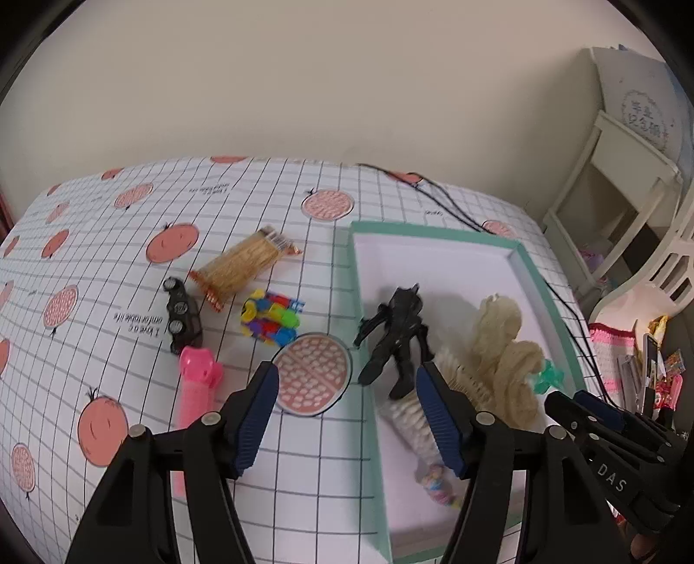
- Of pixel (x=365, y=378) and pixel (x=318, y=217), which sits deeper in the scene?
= pixel (x=318, y=217)
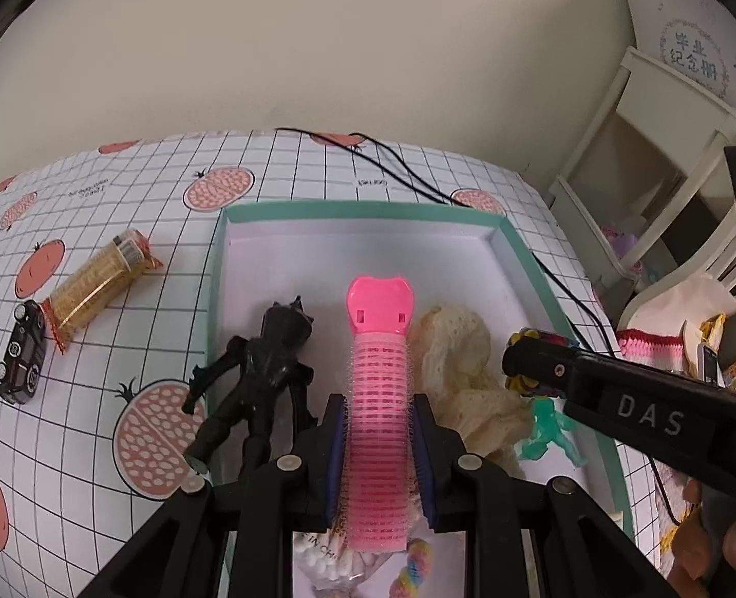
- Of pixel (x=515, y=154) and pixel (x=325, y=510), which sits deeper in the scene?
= pixel (x=515, y=154)
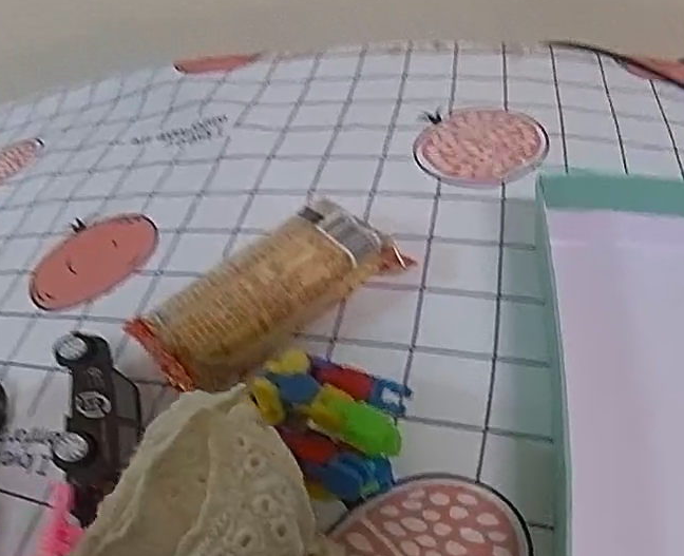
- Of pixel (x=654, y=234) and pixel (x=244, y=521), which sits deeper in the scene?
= pixel (x=654, y=234)
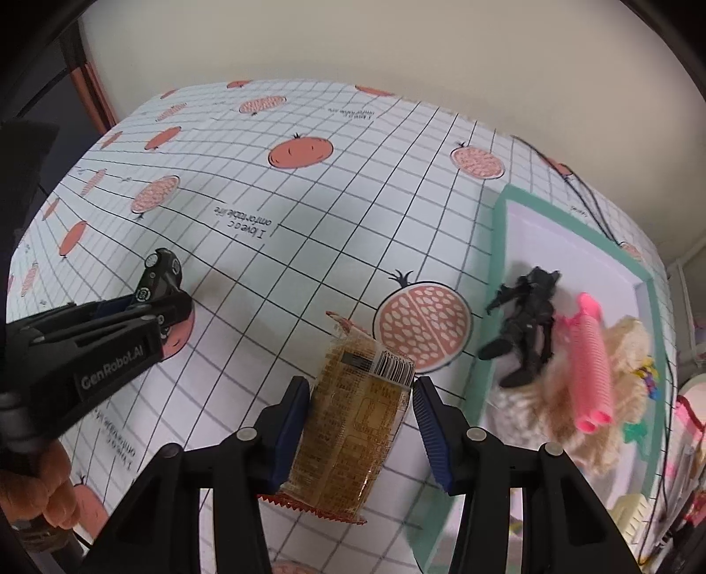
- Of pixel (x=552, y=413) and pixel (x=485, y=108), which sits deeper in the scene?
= pixel (x=485, y=108)
